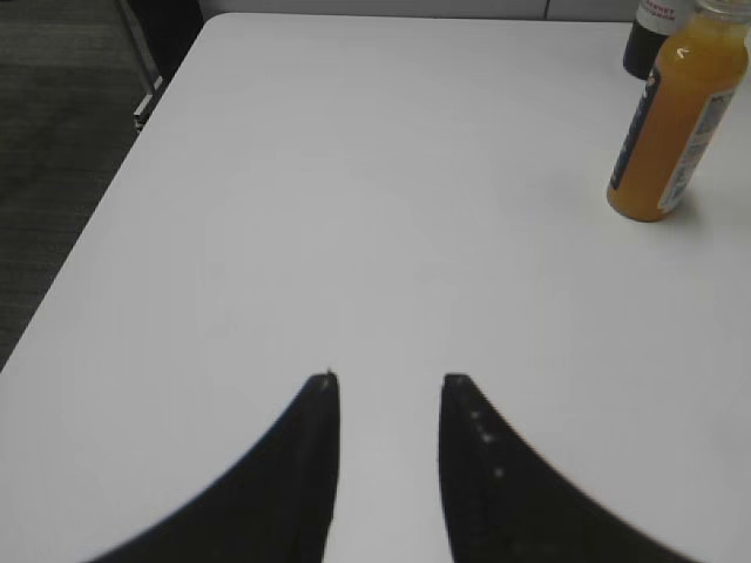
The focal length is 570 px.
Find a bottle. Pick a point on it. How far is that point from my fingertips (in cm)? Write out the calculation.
Where the fingertips would meet: at (389, 420), depth ~ 12.0 cm
Bottle: at (702, 61), depth ~ 36.4 cm
Forward = object depth - fingertip depth = 36.4 - 12.0 = 24.4 cm
Right of the fingertips ~ 20.0 cm
Down from the fingertips ~ -16.0 cm
Distance = sqrt(forward**2 + right**2 + down**2) = sqrt(24.4**2 + 20.0**2 + (-16.0)**2) = 35.4 cm
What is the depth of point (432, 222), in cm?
47.4
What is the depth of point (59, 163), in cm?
156.8
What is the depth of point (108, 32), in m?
2.021
